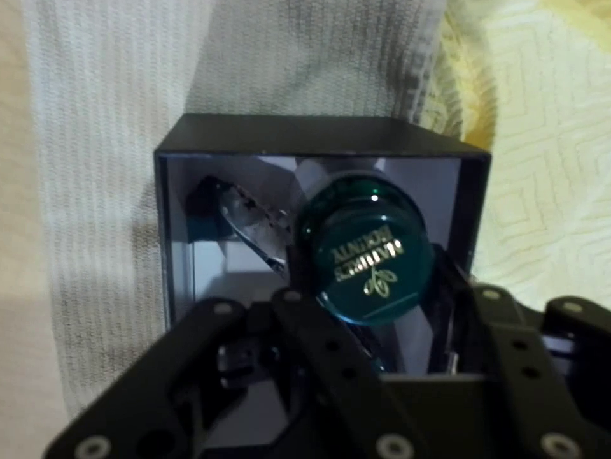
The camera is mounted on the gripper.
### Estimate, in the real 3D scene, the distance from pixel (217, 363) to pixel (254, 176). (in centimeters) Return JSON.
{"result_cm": 16.4}

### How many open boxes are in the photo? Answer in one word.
One

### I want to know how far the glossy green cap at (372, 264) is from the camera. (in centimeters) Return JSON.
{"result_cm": 14.8}

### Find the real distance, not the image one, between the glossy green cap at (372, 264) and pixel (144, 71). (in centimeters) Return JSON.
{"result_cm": 17.2}

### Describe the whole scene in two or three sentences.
Seen from above, an open dark box with a pale interior sits on a light surface partly covered by a white textured cloth and a yellow patterned one. A container with a shiny green lid is at the box's opening, and other dark and clear items are visible inside. Black gripper parts with metal screws fill the lower part of the view.

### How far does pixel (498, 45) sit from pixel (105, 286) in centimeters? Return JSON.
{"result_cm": 27.0}

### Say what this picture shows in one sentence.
A black robotic gripper is positioned over an open black box, with a green-capped Nature's Bounty container at the box's opening.

